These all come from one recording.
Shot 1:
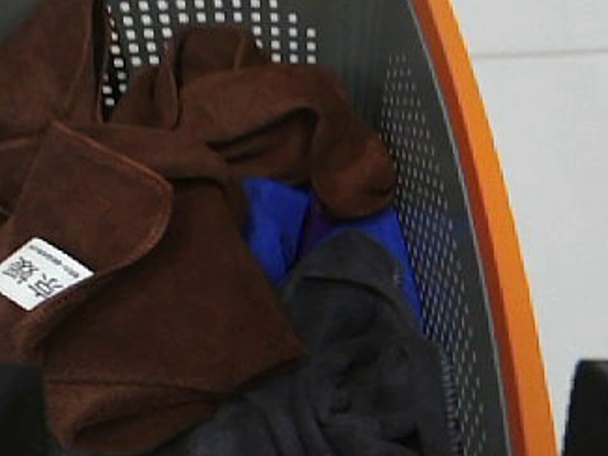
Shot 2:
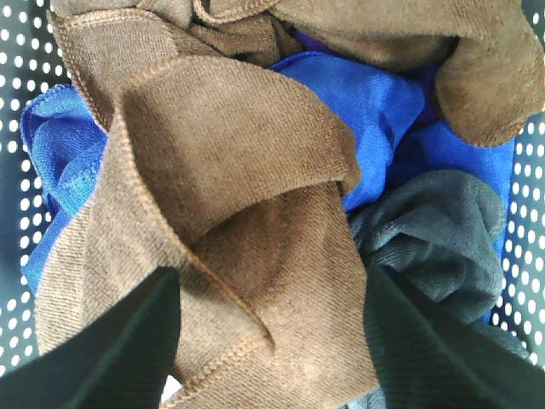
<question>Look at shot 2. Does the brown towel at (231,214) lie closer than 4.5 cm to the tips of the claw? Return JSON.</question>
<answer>{"result": true}</answer>
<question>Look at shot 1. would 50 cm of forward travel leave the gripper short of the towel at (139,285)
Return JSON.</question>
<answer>{"result": false}</answer>
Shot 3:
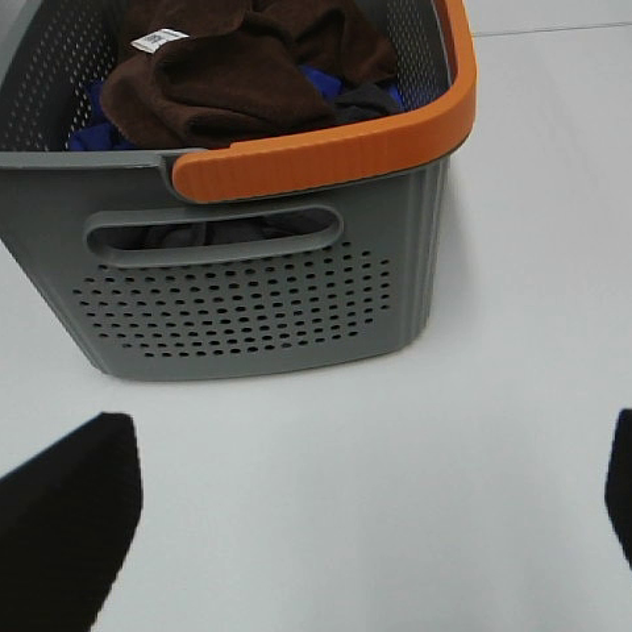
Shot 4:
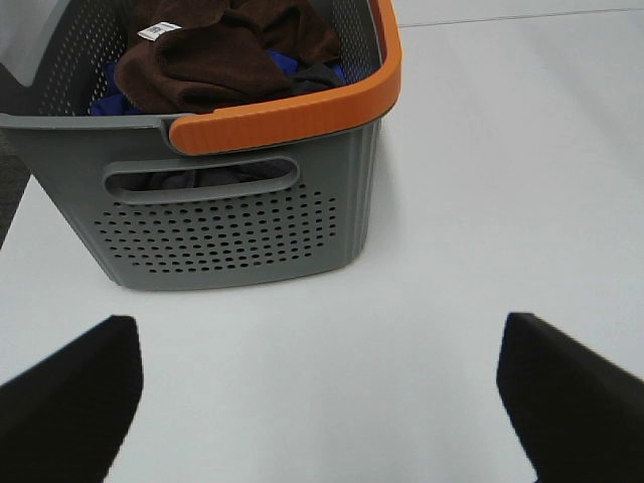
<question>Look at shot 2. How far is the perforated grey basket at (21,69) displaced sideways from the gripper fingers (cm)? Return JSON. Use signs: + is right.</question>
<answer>{"right_cm": -11.8}</answer>
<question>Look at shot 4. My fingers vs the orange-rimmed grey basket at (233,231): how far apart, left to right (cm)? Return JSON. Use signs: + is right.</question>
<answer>{"right_cm": -6.0}</answer>
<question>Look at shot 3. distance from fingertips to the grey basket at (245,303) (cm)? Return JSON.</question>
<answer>{"result_cm": 24.9}</answer>
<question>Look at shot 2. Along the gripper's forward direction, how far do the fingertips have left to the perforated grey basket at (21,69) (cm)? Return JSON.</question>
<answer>{"result_cm": 10.9}</answer>
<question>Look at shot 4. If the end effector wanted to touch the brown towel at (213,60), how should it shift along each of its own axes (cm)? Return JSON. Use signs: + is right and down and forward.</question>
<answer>{"right_cm": -8.5, "down_cm": -4.8, "forward_cm": 33.8}</answer>
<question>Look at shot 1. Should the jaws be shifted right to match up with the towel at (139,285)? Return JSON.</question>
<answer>{"result": false}</answer>
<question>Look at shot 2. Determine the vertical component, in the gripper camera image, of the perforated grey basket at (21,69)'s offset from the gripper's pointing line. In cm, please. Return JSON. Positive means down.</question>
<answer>{"down_cm": -5.2}</answer>
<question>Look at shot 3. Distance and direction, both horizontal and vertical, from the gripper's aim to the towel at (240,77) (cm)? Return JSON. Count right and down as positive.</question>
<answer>{"right_cm": -8.2, "down_cm": -5.0}</answer>
